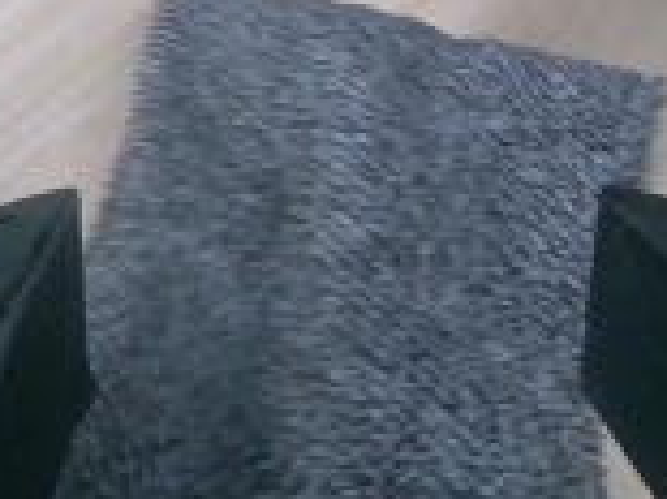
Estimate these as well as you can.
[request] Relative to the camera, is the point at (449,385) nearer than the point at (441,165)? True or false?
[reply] True
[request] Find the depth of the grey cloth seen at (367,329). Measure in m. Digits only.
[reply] 0.16
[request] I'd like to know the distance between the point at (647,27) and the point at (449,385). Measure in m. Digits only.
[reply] 0.12
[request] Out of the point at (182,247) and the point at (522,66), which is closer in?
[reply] point at (182,247)
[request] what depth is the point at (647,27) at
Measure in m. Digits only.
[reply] 0.23
